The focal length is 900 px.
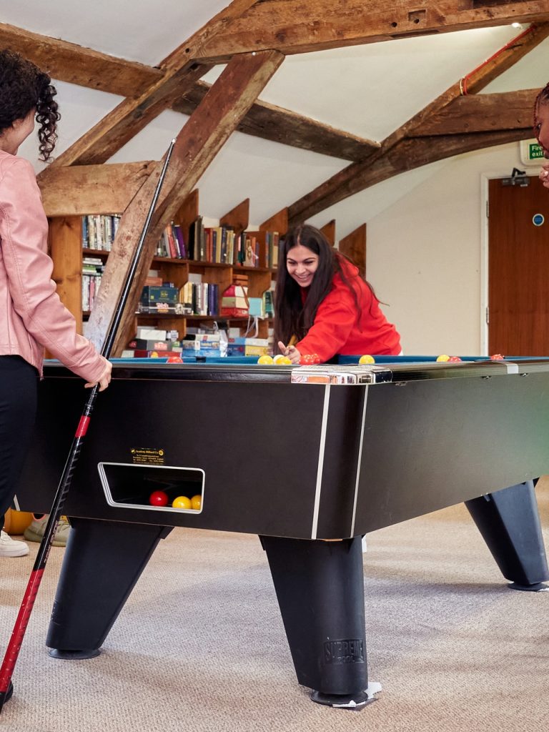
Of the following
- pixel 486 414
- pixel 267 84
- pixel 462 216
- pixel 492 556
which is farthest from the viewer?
pixel 462 216

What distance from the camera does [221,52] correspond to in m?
5.64

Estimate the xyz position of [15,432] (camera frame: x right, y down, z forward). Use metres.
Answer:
(-0.57, 0.15, 1.98)

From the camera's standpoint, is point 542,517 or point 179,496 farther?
point 542,517

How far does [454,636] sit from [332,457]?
112 centimetres

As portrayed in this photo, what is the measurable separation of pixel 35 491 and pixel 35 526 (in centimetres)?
199

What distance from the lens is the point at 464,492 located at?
247 centimetres

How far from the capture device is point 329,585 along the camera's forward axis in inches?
85.4

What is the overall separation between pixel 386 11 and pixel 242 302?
3126 mm

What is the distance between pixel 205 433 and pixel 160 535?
1.70ft

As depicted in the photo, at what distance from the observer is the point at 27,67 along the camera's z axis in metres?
2.03

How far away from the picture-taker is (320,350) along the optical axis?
3434 millimetres

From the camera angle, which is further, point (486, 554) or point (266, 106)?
point (266, 106)

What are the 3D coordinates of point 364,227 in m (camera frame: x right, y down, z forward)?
(0.92, -1.41, 9.16)

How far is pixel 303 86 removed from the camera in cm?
667

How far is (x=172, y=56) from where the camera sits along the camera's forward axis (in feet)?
18.9

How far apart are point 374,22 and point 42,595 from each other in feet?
12.3

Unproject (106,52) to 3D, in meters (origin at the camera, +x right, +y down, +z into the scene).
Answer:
(-1.03, -1.92, 5.50)

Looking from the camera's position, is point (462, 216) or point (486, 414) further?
point (462, 216)

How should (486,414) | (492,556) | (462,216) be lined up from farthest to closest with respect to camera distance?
(462,216), (492,556), (486,414)

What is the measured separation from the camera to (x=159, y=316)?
7281 millimetres

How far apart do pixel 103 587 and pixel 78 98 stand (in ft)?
13.0

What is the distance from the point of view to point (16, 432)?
1.98 m
